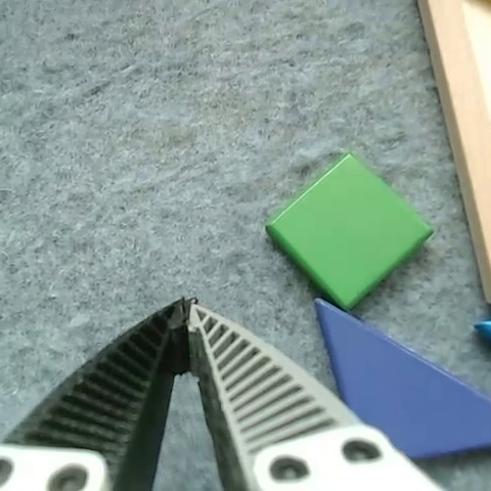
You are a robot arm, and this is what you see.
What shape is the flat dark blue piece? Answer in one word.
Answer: Triangle
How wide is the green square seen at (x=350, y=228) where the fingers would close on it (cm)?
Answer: 3.6 cm.
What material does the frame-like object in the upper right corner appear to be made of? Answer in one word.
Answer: Wood
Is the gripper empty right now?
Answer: Yes, it's empty
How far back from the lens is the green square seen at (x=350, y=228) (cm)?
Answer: 13.6 cm.
